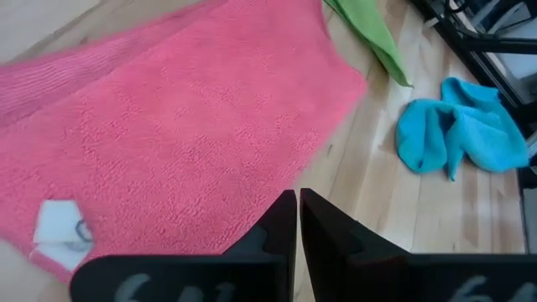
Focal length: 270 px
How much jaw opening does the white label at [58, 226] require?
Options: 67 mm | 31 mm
31 mm
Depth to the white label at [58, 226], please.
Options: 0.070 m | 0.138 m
0.138 m
